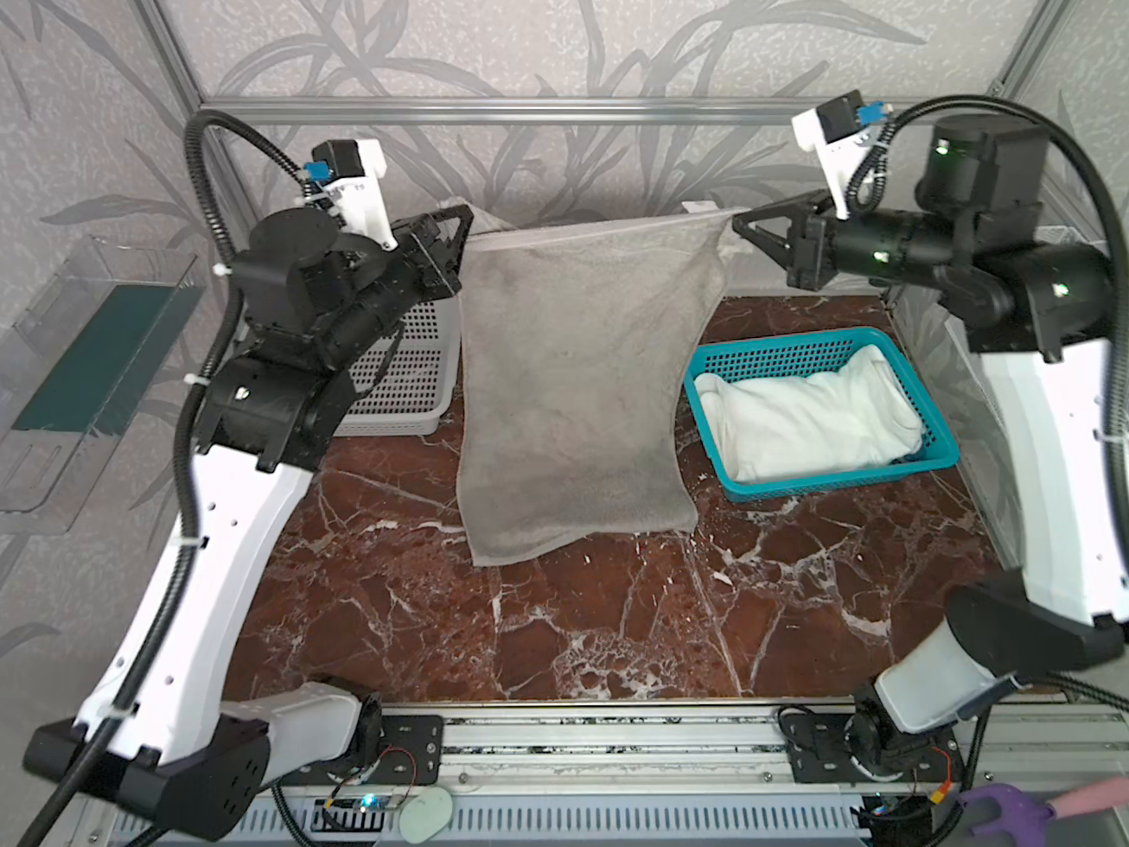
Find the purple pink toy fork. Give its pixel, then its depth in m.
(1026, 814), 0.712 m
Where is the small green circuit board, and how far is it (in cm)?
(368, 802), 72.6 cm
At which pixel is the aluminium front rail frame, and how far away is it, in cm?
(532, 786), 74.1 cm
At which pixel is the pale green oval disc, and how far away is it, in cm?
(425, 817), 70.2 cm
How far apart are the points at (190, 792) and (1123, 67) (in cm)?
116.3
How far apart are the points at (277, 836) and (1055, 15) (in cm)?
139.6
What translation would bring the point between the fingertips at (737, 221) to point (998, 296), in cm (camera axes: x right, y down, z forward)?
11.4, 8.8, -19.5
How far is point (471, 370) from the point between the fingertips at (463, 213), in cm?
24.9
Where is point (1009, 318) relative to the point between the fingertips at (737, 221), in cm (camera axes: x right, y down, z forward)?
12.4, 10.2, -19.1
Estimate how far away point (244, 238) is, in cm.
112.7
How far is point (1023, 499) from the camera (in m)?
0.444
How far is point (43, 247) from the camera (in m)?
0.706
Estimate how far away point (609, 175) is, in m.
1.095
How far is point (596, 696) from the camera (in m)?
0.800
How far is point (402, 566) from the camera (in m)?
0.906
